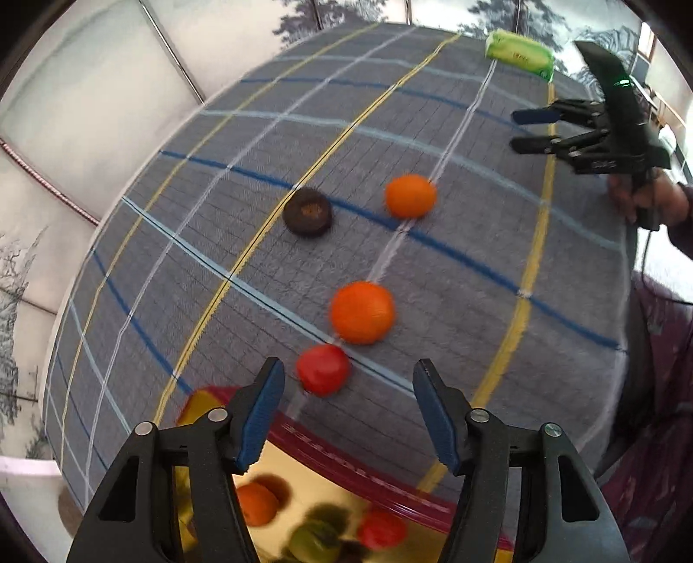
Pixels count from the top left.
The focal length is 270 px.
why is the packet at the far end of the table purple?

It isn't purple, it's green

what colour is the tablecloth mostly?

Dark grey

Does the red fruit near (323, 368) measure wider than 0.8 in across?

Yes

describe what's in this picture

A gripper is over a table with a striped checked cloth, with several round fruits on it, a container holding more fruit in front, and another gripper held by a hand at the right.

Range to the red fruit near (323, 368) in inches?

In this image, the depth of the red fruit near (323, 368) is roughly 6.6 in.

